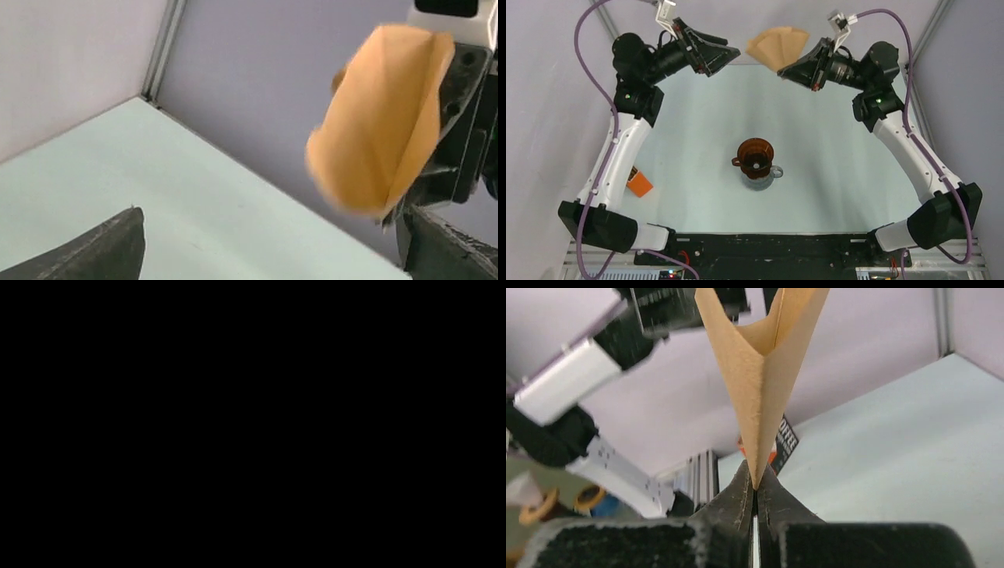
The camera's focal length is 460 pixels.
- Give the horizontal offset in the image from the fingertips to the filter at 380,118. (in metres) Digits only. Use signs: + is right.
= 0.044
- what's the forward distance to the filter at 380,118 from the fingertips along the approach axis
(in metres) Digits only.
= 0.054
